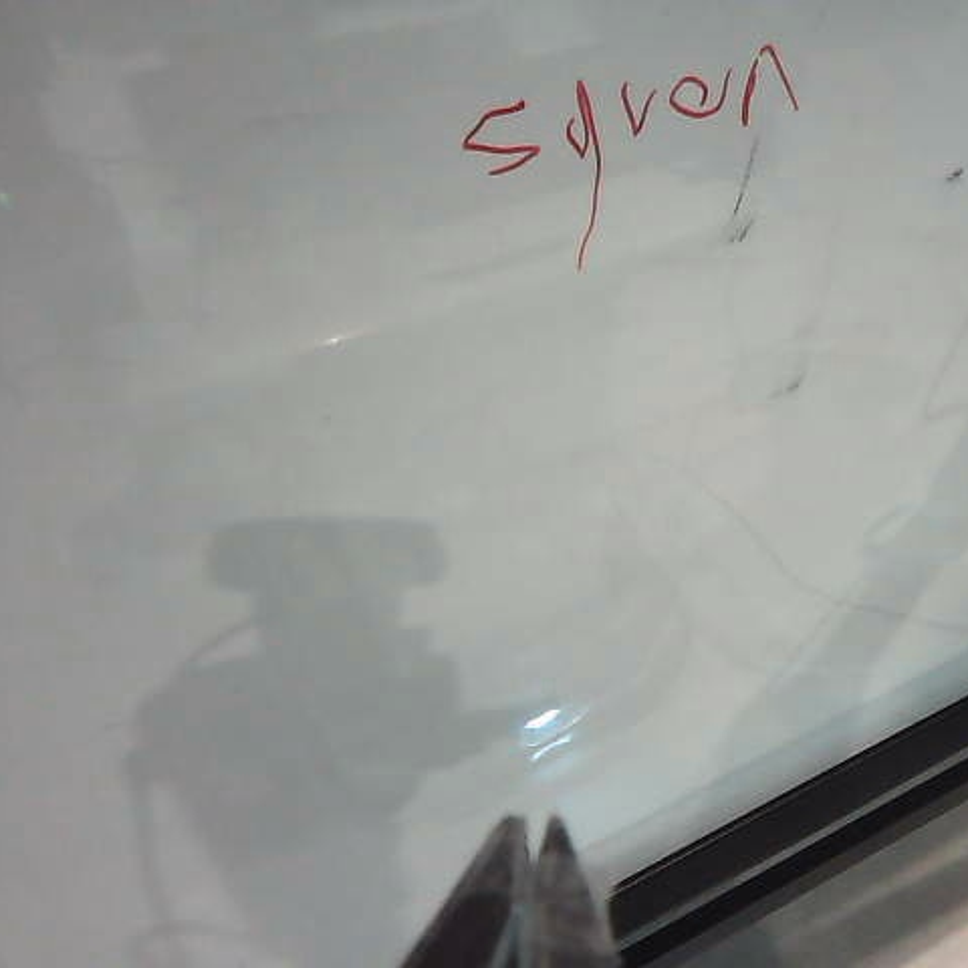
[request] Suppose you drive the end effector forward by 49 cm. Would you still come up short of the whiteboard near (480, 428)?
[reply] No.
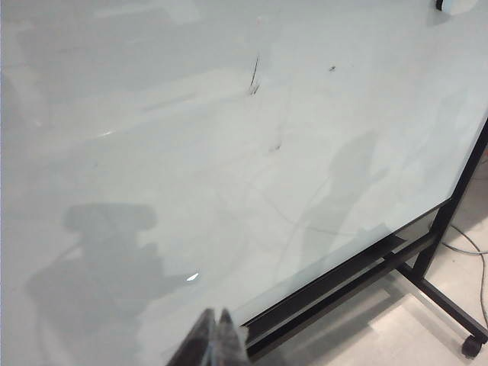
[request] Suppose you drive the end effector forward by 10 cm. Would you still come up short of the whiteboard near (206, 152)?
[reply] Yes.
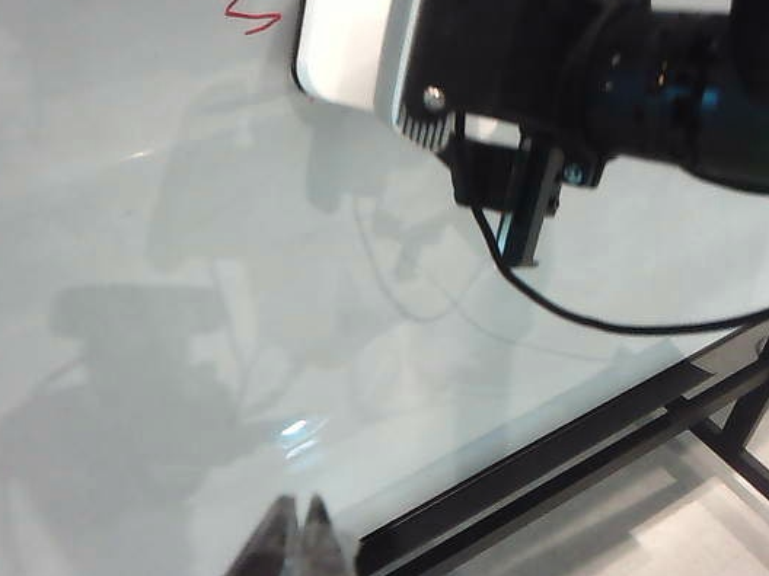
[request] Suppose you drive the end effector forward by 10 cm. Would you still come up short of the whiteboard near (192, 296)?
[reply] Yes.
